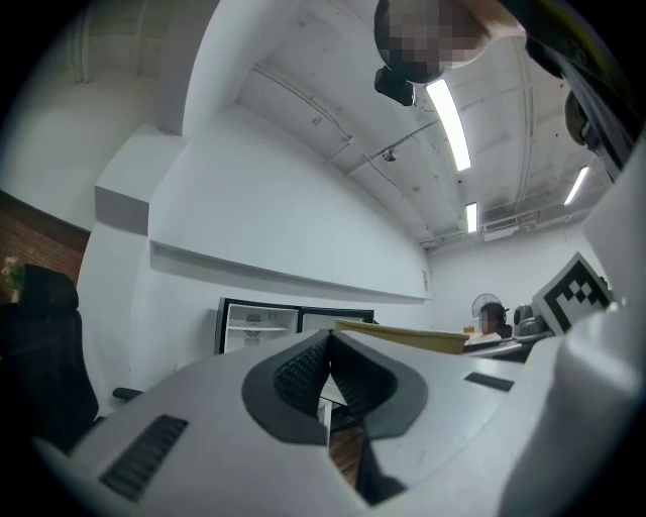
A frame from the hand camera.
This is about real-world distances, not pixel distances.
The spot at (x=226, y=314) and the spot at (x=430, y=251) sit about 549 cm from each other.
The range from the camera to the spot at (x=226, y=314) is 61 cm.
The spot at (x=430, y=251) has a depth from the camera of 442 cm.
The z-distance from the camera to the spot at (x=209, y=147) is 88 cm.
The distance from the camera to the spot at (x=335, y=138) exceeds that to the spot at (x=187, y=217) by 82 cm.
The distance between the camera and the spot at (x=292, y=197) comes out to 136 cm.
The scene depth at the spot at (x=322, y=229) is 154 cm.
